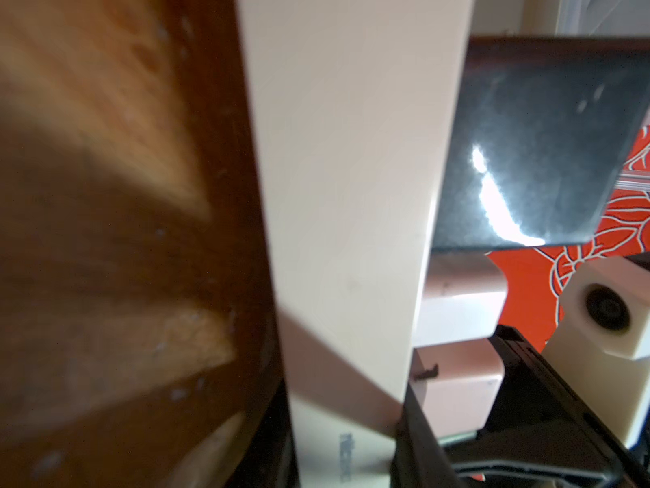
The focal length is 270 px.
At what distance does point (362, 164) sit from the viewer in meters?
0.044

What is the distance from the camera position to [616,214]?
667 millimetres

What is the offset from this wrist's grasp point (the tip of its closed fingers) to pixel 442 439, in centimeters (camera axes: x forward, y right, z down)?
(2.5, 4.7, 3.3)

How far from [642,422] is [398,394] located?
13.9 centimetres

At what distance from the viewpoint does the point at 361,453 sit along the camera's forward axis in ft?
0.249

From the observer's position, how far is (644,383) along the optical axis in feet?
0.369

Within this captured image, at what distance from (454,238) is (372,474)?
71 millimetres

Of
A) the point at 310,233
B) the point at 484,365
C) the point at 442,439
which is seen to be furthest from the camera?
the point at 442,439

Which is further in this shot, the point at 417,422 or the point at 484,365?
the point at 484,365

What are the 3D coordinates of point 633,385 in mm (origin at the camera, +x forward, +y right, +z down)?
(116, 139, 60)

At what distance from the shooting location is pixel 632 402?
0.116 m

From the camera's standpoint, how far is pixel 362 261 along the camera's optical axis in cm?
5.0

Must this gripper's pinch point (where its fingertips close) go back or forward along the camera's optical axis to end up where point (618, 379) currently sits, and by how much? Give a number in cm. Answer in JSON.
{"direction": "forward", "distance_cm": 2.5}

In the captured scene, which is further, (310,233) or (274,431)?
(274,431)

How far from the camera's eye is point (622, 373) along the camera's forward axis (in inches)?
4.73

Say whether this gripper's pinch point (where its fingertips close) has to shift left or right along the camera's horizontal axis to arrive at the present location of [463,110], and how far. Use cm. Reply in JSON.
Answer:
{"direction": "right", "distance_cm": 2.1}

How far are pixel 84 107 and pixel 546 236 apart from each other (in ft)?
0.301

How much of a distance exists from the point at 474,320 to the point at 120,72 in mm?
104

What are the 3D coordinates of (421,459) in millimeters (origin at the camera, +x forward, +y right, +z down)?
(63, 22, 46)

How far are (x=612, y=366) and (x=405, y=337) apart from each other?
0.463 feet

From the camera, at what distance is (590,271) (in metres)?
0.141

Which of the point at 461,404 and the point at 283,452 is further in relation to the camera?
the point at 461,404

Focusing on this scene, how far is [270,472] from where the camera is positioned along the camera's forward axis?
2.56 inches

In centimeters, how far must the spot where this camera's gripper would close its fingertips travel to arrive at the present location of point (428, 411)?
4.0

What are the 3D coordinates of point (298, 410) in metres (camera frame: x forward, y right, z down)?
(0.066, -0.006, 0.037)

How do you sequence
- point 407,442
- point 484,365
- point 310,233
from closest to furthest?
1. point 310,233
2. point 407,442
3. point 484,365

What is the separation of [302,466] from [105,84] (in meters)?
0.094
